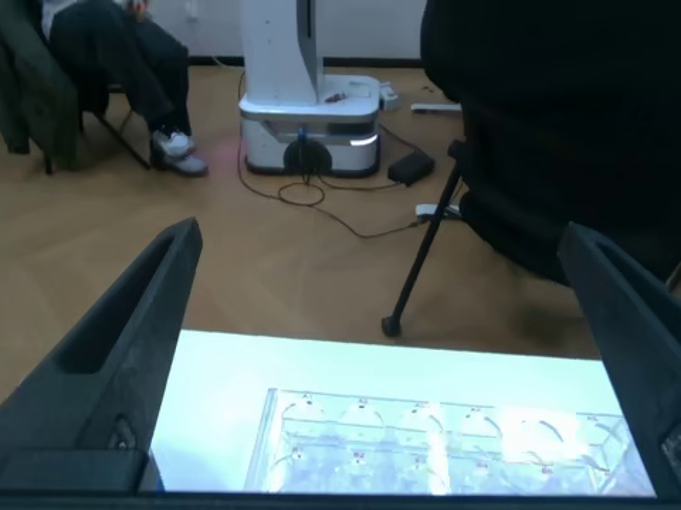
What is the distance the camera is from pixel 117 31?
1615mm

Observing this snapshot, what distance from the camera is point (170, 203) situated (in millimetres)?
1831

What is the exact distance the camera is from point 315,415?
34.8 centimetres

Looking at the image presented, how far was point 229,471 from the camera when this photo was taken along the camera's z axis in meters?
0.330

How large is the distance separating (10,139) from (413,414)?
2.155 m

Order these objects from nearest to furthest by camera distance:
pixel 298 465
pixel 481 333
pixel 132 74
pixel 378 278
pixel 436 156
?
pixel 298 465 → pixel 481 333 → pixel 378 278 → pixel 132 74 → pixel 436 156

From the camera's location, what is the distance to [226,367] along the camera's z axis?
396 millimetres

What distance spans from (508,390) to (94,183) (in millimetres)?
2007

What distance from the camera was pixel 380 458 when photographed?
1.070 feet

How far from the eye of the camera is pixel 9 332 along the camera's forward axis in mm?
1337

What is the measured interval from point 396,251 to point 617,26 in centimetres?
111.8

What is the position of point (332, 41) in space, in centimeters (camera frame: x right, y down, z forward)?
(-5.1, -140.6, 300.5)

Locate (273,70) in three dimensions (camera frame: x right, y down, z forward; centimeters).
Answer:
(-25.7, -70.8, 174.7)

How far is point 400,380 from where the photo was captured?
1.264ft

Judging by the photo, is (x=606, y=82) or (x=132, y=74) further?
(x=132, y=74)

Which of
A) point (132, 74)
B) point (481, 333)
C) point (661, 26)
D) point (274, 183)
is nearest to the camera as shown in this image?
point (661, 26)

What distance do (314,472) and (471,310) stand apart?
3.786 feet

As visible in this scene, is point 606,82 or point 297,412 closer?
point 297,412

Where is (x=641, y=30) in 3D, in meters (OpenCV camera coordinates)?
(0.347, -0.259, 0.522)

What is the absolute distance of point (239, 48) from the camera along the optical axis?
301.4 centimetres

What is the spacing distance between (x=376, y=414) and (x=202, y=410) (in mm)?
139

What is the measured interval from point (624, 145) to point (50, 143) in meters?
1.997

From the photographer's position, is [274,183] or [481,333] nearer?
[481,333]
